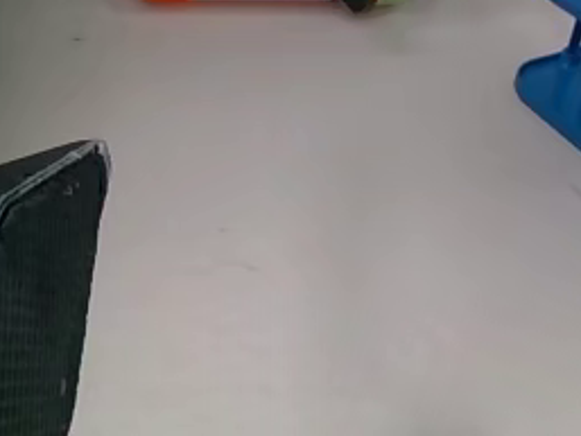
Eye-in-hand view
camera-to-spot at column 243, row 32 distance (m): 0.319
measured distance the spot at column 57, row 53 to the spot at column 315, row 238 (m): 0.120
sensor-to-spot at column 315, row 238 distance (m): 0.246
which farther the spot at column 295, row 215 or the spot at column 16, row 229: spot at column 295, row 215
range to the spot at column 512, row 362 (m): 0.219
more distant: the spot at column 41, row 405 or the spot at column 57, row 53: spot at column 57, row 53
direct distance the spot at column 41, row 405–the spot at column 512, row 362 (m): 0.159
